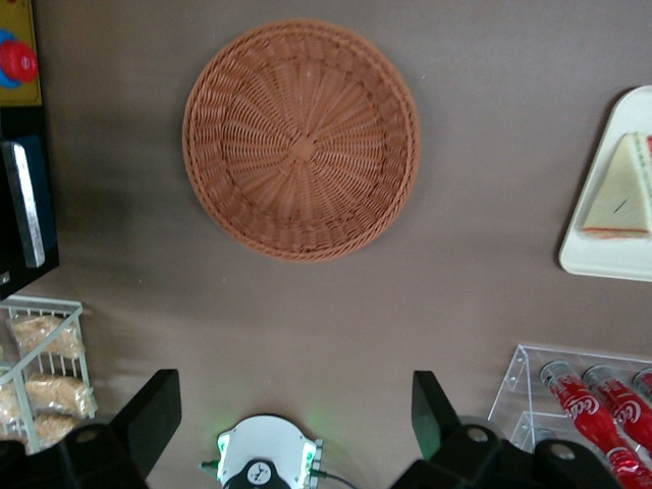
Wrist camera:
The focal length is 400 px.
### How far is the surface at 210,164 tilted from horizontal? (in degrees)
54 deg.

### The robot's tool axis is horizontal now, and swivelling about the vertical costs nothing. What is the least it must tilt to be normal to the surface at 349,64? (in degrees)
30 deg.

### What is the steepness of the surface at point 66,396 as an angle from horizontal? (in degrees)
10 deg.

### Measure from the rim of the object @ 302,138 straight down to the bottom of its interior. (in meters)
0.044 m.

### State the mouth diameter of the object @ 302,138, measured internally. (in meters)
0.274 m.

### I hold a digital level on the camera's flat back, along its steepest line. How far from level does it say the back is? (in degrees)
23 deg.

